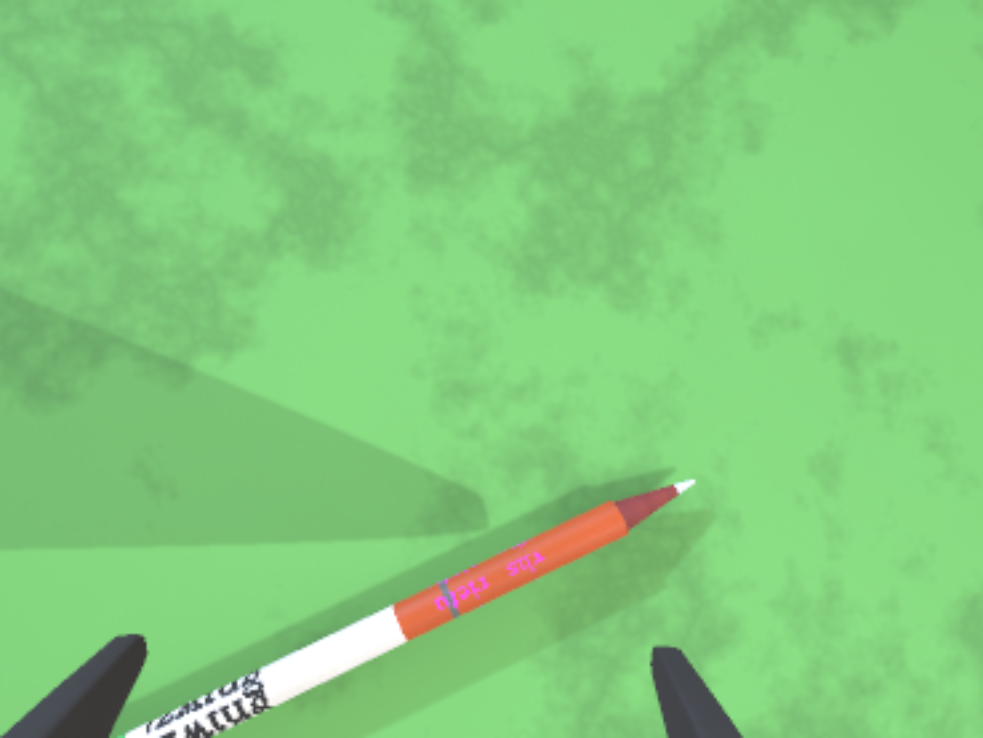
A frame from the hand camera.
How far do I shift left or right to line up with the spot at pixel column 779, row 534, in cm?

7 right

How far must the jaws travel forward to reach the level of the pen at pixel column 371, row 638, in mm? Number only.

18

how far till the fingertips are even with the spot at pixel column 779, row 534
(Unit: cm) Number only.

4

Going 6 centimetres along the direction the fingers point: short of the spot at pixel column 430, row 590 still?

No

